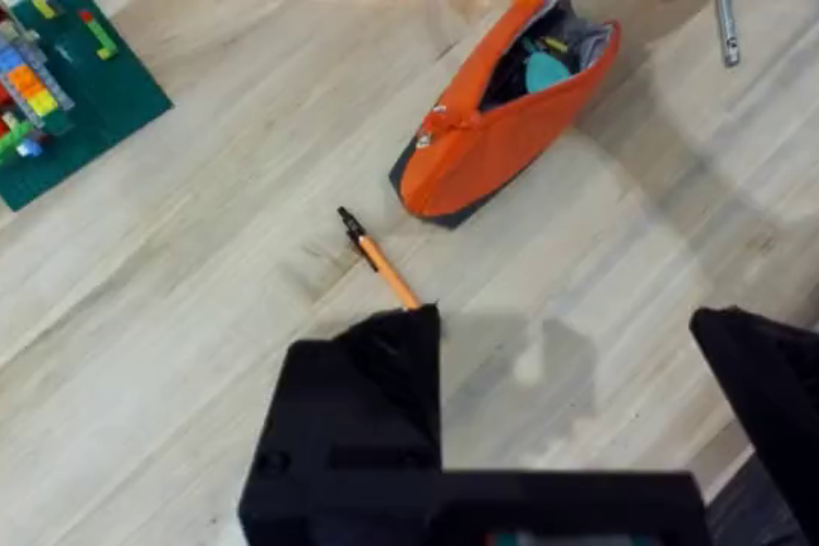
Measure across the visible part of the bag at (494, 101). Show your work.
Physical span ≈ 9.6 cm
Opposite edges: (458, 71), (548, 146)
Span in pixels = √((548 − 458)² + (146 − 71)²) = 117 px
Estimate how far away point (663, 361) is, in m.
0.485
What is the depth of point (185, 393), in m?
0.456
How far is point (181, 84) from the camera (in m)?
0.494
